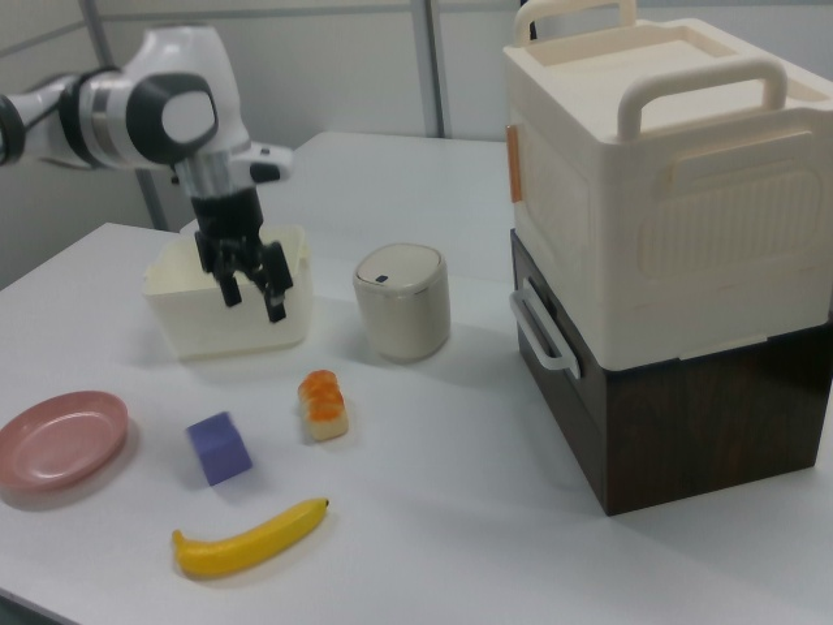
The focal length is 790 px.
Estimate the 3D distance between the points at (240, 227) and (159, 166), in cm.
13.6
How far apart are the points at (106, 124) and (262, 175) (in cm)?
17.7
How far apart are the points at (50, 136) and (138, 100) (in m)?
0.115
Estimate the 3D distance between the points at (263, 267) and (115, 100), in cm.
24.3
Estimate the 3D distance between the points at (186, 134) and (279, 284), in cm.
21.1
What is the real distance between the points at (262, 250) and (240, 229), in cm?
3.7
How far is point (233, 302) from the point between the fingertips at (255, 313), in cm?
4.4
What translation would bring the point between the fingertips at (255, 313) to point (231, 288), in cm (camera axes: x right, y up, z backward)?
-3.5, 3.2, -1.7
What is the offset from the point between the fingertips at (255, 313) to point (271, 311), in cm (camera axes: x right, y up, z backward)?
2.8, 0.2, 4.5
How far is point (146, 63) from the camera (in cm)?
78.2
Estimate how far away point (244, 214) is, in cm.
90.6
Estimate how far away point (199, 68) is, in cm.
81.7
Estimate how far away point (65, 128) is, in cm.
78.8
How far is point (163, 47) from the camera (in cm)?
79.6
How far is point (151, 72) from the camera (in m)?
0.773
